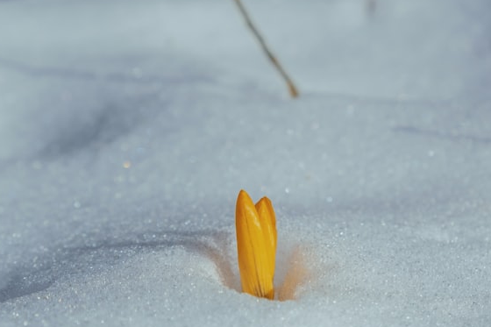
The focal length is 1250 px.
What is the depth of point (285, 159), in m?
0.578
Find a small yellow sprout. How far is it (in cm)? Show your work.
Position in the image: (256, 245)
Edge pixels: (249, 195), (260, 297)
Span in pixels = √((260 − 249)² + (297 − 195)²) = 103 px
Real span ≈ 3.9 cm
Distance from the camera = focal length × real span / span in pixels = 1250 × 3.9 / 103 = 47.3 cm
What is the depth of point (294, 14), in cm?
79.3
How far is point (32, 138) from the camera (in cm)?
62.9
